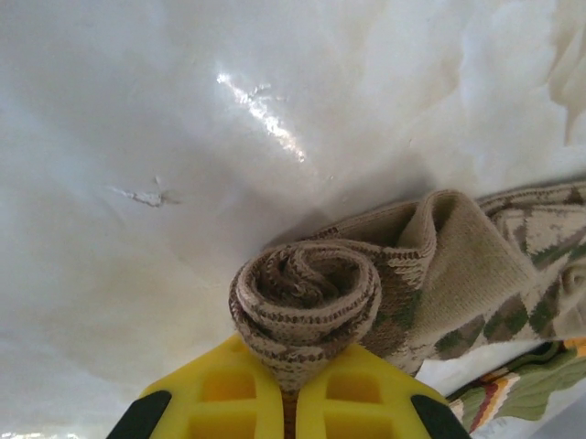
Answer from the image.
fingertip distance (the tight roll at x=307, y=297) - 1.9 cm
